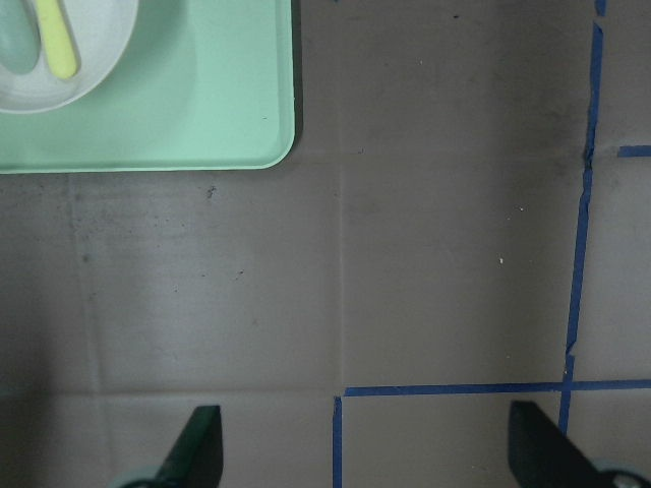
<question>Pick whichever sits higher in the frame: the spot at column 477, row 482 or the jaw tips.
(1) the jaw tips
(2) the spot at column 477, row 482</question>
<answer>(1) the jaw tips</answer>
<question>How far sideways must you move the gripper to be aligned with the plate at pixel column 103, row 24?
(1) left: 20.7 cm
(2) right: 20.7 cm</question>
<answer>(1) left: 20.7 cm</answer>
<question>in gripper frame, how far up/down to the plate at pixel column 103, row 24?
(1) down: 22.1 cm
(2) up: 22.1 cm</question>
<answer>(2) up: 22.1 cm</answer>
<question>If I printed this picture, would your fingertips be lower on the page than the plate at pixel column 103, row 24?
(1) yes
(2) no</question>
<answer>(1) yes</answer>
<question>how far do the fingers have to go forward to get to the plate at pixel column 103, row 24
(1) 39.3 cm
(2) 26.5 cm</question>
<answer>(2) 26.5 cm</answer>
